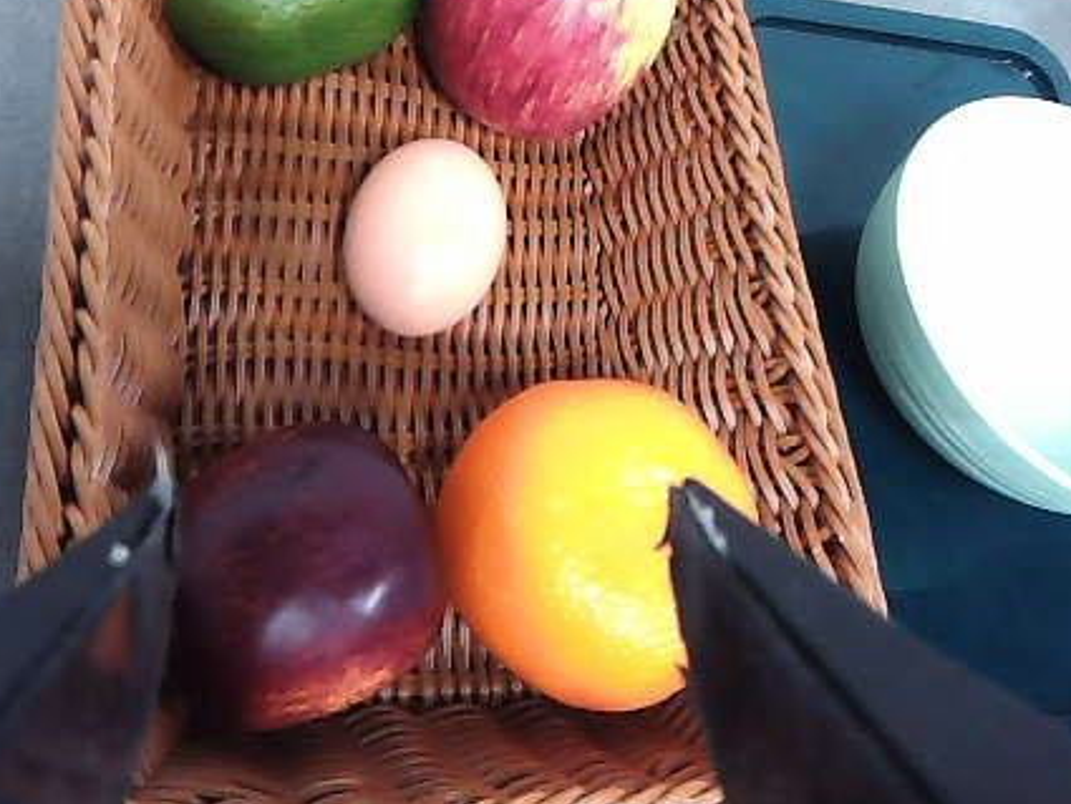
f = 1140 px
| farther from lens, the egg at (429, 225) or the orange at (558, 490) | egg |
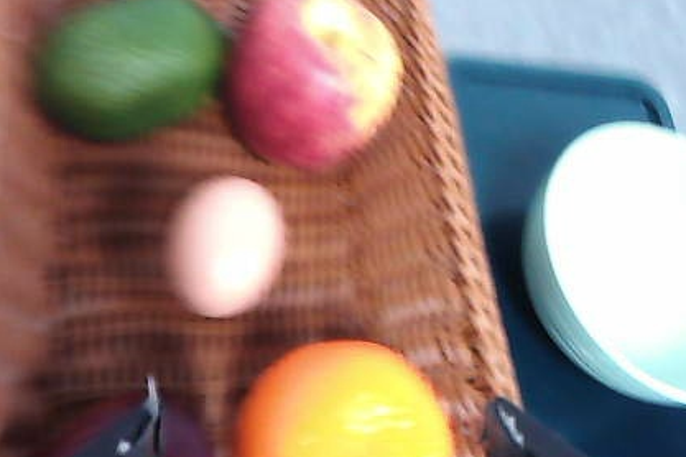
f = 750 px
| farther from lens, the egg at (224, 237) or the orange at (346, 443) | egg |
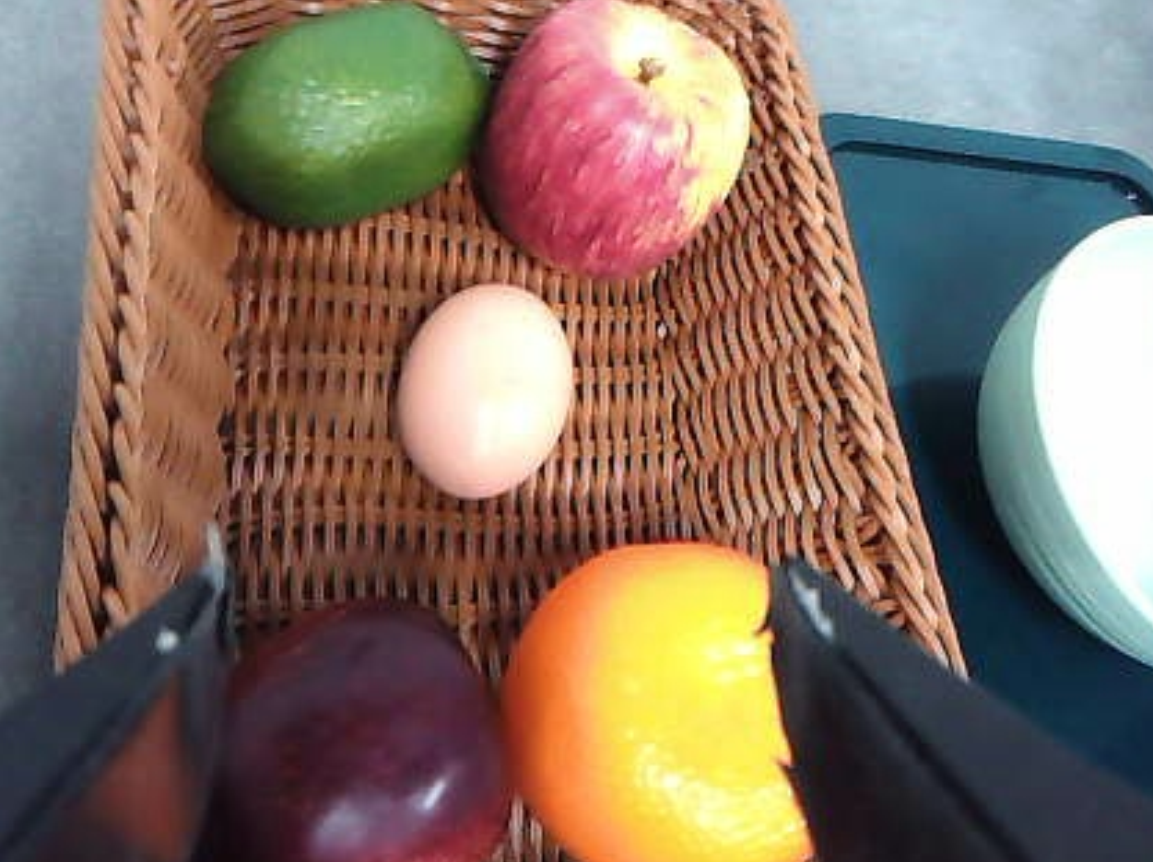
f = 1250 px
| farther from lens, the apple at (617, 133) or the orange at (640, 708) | apple |
